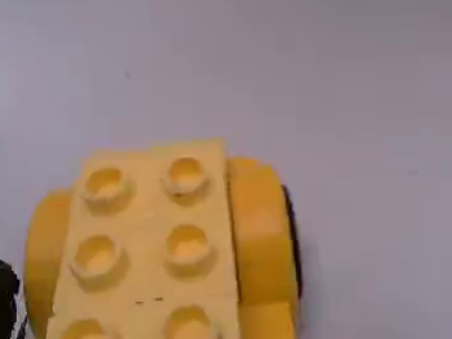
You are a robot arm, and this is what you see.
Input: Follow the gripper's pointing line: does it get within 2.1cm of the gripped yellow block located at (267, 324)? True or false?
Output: True.
